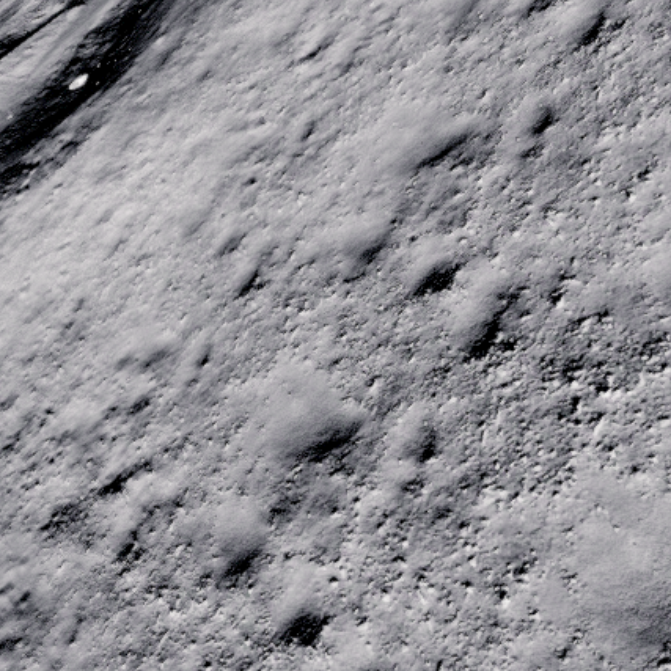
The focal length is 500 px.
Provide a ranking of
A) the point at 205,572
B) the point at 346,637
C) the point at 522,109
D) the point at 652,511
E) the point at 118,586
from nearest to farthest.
the point at 652,511 < the point at 346,637 < the point at 522,109 < the point at 205,572 < the point at 118,586

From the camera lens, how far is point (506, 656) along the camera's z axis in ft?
14.2

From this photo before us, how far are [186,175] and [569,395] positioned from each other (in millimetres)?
8443

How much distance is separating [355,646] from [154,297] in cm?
665

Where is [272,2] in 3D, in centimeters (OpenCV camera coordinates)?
(-129, -709, 1067)

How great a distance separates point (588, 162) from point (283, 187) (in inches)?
192

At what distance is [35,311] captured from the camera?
37.7 feet

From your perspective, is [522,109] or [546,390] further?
[522,109]

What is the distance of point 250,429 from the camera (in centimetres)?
701

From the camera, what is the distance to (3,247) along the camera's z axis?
1333cm

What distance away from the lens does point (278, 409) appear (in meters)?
6.84

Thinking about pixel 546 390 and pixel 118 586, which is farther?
pixel 118 586

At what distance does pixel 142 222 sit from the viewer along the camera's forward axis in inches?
412

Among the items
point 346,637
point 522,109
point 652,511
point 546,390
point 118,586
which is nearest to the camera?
point 652,511

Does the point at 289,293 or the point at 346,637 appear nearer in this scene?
the point at 346,637

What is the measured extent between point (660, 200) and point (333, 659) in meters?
5.72

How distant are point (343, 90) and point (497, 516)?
7040 mm

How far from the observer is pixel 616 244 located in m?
4.83

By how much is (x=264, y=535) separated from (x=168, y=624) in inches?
69.7

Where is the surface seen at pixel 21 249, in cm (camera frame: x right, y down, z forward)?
(-736, -208, 1283)

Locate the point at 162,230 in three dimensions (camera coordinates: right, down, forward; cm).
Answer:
(-324, -203, 1001)

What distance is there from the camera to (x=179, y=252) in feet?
31.2

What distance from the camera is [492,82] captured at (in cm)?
649
